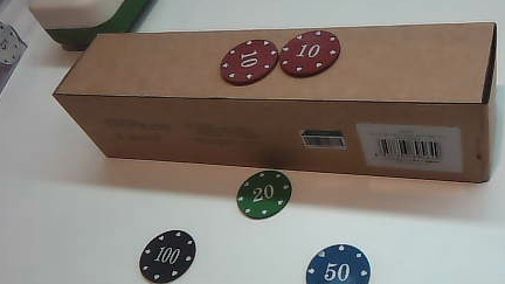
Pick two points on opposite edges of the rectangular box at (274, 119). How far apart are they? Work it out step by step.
Real size ≈ 9.1 cm
Edges: (274, 29), (274, 168)
Size in the image = 168 − 29 = 139 px
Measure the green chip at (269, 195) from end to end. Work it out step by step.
Real size ≈ 3.8 cm
Edges: (237, 195), (290, 195)
Size in the image = 290 − 237 = 53 px
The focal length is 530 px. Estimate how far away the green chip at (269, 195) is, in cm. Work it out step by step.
Distance from the camera = focal length × real size / size in the image = 530 × 3.8 / 53 = 38.0 cm
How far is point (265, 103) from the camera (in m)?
0.317
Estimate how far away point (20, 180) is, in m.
0.432
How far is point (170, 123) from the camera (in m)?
0.361
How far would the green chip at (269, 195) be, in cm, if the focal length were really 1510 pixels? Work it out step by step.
Distance from the camera = focal length × real size / size in the image = 1510 × 3.8 / 53 = 108.3 cm
